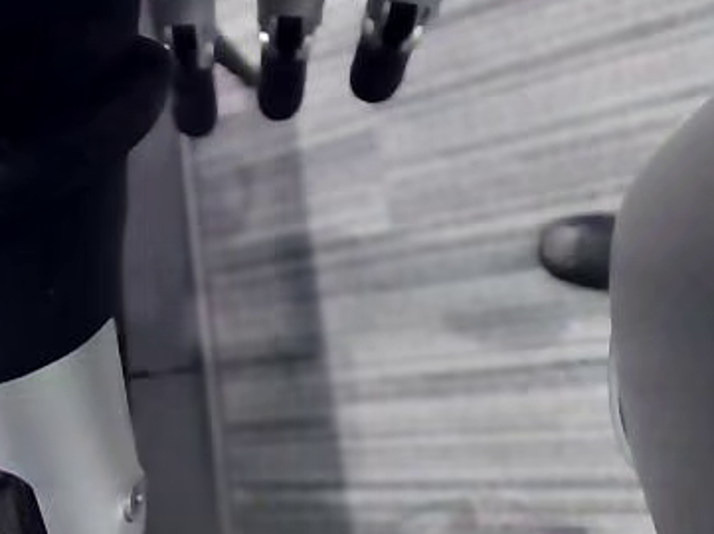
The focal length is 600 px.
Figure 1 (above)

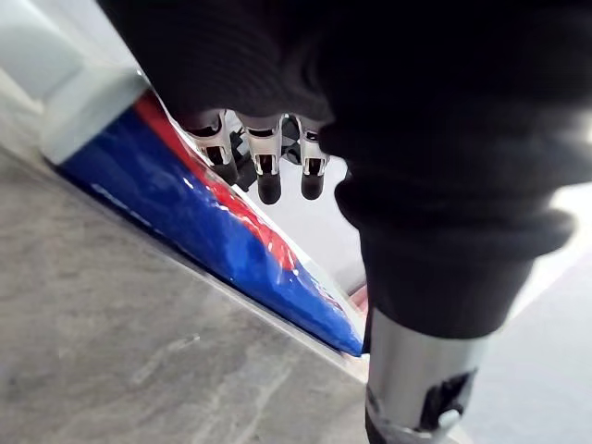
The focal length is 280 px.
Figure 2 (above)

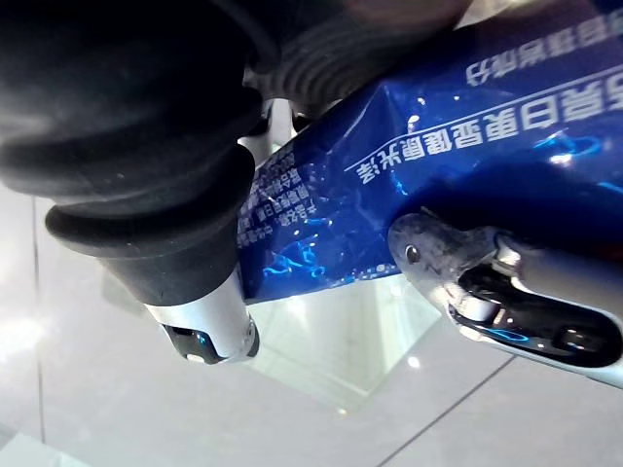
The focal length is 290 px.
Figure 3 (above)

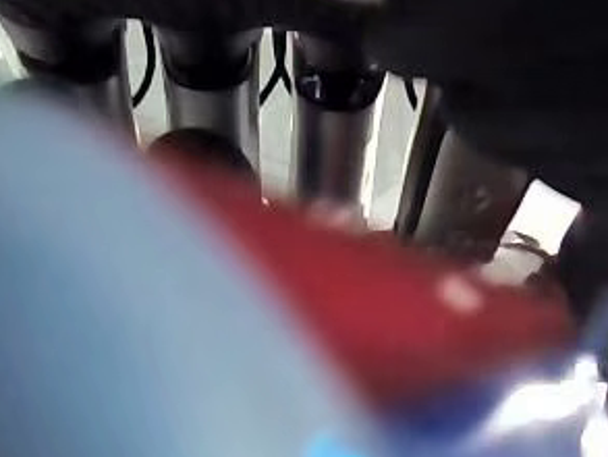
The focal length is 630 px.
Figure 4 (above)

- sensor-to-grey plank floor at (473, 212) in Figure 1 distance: 25.3 in
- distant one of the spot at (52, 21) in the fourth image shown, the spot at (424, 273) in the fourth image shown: the spot at (424, 273) in the fourth image shown
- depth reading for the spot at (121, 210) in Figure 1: 2.7 in
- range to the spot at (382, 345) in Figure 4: 4.1 in
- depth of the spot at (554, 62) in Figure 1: 24.4 in
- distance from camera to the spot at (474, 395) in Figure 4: 4.8 in
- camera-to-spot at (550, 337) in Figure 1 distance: 24.2 in
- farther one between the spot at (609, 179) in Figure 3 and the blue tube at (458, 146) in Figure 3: the blue tube at (458, 146) in Figure 3
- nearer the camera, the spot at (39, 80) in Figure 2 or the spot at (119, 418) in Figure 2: the spot at (39, 80) in Figure 2
